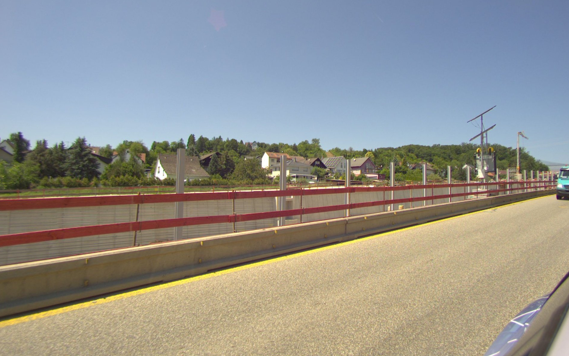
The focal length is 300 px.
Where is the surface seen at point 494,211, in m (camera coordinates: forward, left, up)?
(12.58, -8.81, -1.35)

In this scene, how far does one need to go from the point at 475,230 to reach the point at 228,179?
7213 cm

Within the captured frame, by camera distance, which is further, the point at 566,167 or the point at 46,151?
the point at 46,151

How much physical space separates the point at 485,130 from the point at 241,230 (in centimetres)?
2674

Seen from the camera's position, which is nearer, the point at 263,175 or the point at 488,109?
the point at 488,109

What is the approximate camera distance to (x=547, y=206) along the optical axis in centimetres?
1469

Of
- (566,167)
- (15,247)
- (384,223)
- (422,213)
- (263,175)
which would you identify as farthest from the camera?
(263,175)

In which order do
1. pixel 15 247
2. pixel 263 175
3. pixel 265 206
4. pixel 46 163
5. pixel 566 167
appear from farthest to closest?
pixel 263 175, pixel 46 163, pixel 265 206, pixel 15 247, pixel 566 167

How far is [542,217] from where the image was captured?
11024mm

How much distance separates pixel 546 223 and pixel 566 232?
1537mm

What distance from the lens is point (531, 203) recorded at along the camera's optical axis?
1630 centimetres

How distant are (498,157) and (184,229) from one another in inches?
1151

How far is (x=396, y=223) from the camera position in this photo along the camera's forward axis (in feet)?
28.2

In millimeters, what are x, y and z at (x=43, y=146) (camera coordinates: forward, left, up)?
(58303, 47773, 6026)

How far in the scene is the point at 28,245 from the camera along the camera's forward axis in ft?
78.4

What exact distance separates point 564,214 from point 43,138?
75329 millimetres

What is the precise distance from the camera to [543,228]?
28.3 ft

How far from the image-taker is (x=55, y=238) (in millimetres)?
25054

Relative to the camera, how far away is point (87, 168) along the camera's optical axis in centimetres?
6093

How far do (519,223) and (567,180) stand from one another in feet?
51.1

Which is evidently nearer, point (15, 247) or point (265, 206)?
point (15, 247)

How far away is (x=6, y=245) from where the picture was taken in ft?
75.6

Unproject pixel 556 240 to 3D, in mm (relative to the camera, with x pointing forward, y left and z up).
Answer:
(7007, -6323, -1392)
